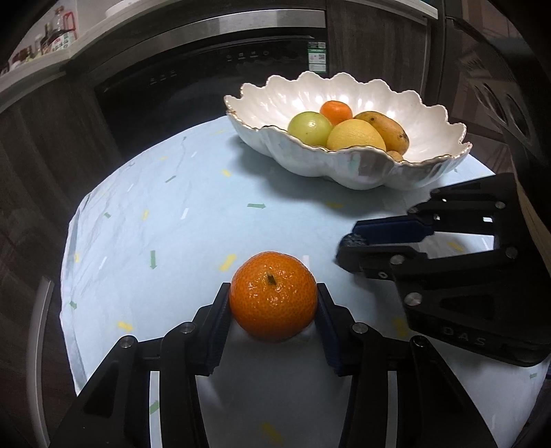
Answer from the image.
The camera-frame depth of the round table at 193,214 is 179 millimeters.
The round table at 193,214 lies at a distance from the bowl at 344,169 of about 131 millimeters.
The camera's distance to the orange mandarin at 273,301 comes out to 89 millimeters.
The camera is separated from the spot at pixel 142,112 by 394 millimeters.
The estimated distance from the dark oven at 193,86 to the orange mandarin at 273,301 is 509 millimeters.
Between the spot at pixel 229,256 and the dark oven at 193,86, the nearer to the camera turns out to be the spot at pixel 229,256.
